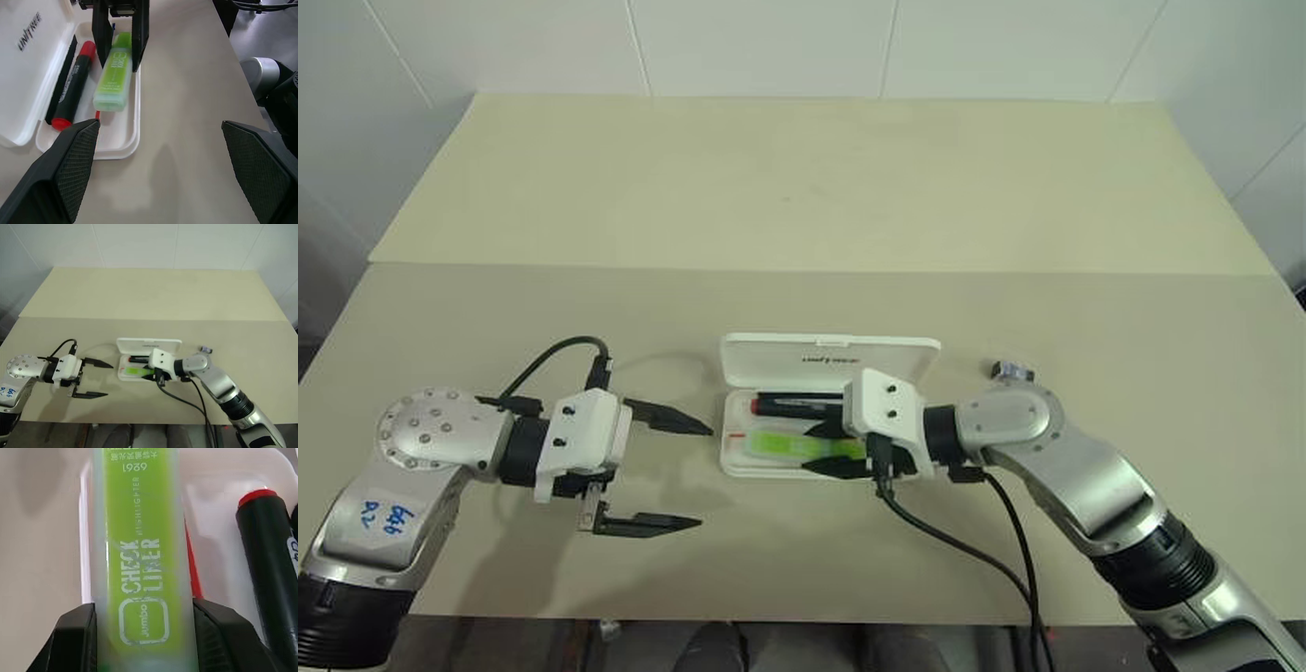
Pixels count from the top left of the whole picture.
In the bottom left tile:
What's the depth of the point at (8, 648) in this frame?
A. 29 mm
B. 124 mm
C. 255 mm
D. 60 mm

B

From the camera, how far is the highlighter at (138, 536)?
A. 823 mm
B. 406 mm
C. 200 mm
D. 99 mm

D

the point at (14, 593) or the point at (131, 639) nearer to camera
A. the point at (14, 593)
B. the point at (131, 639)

B

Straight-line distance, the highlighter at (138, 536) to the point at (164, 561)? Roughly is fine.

10 mm.

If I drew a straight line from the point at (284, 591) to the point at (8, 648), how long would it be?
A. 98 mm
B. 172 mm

A

